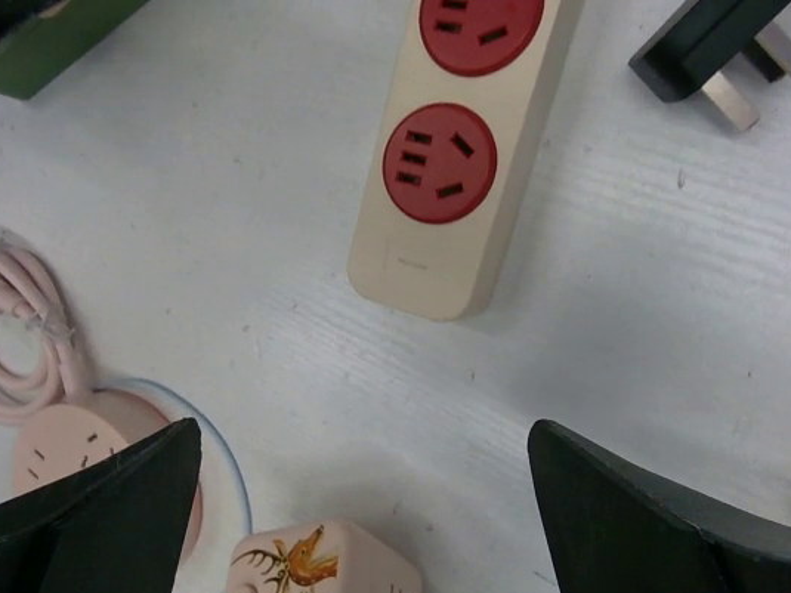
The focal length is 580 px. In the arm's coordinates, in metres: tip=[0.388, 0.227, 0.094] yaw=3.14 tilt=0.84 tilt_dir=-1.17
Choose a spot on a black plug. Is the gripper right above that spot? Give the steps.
Black plug: pixel (680, 62)
Spot straight below the gripper: (452, 387)
Offset right in the image: about 0.071 m
Offset up in the image: about 0.096 m
Image right, in the arm's axes = (cos(yaw), sin(yaw)) = (cos(3.14), sin(3.14)) = (-1.000, 0.002)
Image up, in the arm's axes = (-sin(yaw), cos(yaw)) = (-0.002, -1.000)
Move = offset right * image right + offset up * image up = 0.071 * (-1.000, 0.002) + 0.096 * (-0.002, -1.000) = (-0.071, -0.096) m
New position = tip + move = (0.388, 0.227) + (-0.071, -0.096) = (0.317, 0.131) m
Length of the move = sqrt((-0.071)^2 + (-0.096)^2) = 0.119 m
Lined up (within 0.02 m)? 0.119 >= 0.02, so no
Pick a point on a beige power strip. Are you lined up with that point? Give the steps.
Beige power strip: pixel (481, 62)
Spot straight below the gripper: (452, 387)
Offset right in the image: about 0.019 m
Offset up in the image: about 0.103 m
Image right, in the arm's axes = (cos(yaw), sin(yaw)) = (cos(3.14), sin(3.14)) = (-1.000, 0.002)
Image up, in the arm's axes = (-sin(yaw), cos(yaw)) = (-0.002, -1.000)
Move = offset right * image right + offset up * image up = 0.019 * (-1.000, 0.002) + 0.103 * (-0.002, -1.000) = (-0.019, -0.103) m
New position = tip + move = (0.388, 0.227) + (-0.019, -0.103) = (0.369, 0.124) m
Length of the move = sqrt((-0.019)^2 + (-0.103)^2) = 0.105 m
Lined up (within 0.02 m)? 0.105 >= 0.02, so no
